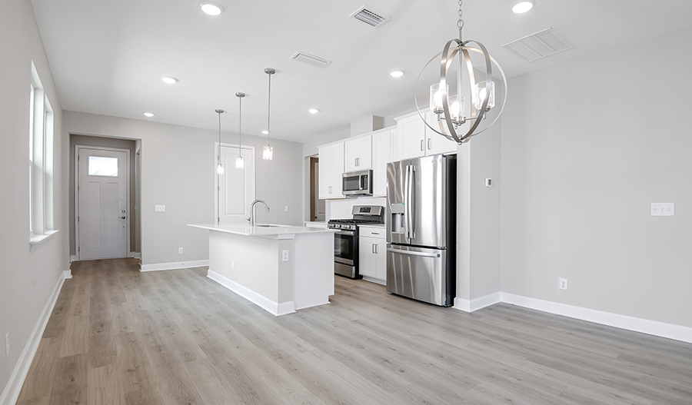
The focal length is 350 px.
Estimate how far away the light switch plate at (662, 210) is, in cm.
298.6
